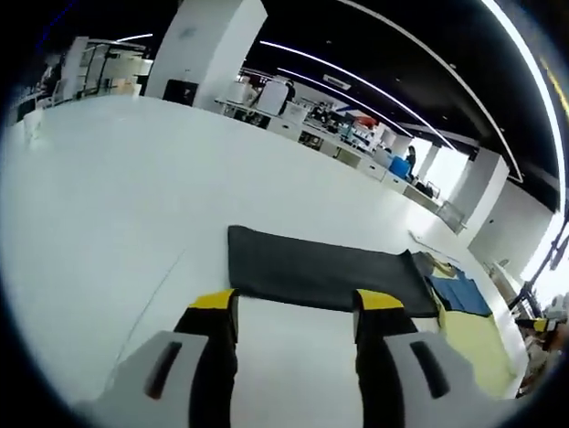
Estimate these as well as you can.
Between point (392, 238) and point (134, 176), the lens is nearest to point (134, 176).
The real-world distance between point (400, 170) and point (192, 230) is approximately 2755 millimeters.
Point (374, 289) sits 221 millimeters from the camera.
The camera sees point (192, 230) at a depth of 195 millimeters.
